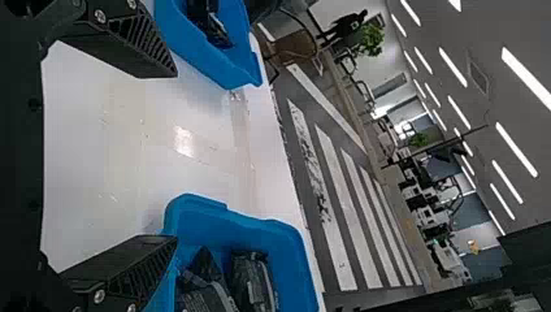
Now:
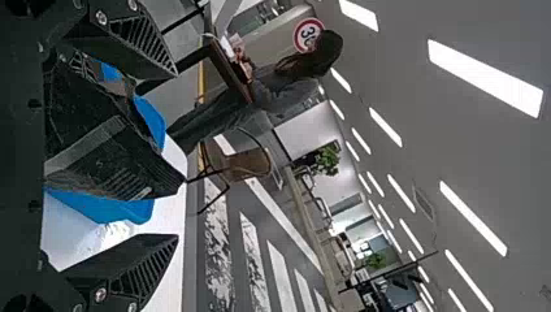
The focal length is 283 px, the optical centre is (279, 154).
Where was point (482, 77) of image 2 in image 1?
out of view
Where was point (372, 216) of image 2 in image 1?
[417, 96]
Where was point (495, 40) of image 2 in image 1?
out of view
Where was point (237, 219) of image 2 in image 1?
[285, 105]
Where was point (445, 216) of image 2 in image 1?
[501, 87]
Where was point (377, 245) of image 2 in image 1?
[420, 124]
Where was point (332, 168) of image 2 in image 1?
[374, 47]
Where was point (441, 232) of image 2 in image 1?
[494, 105]
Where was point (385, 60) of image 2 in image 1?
out of view
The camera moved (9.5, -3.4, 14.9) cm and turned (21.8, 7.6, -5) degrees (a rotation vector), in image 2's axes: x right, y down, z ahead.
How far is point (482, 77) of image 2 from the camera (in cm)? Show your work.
Match in image 1: out of view, so can't triangulate
Depth by eye: about 246.3 cm
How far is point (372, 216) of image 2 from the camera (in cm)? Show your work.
Match in image 1: (417, 96)
Lens distortion: small
With the camera's turn undone = (417, 96) rotated by (-21.8, -7.6, 5) degrees = (373, 215)
Shift in x = 373 - 372 = 1 px, too small to triangulate
Depth by eye: about 873.0 cm
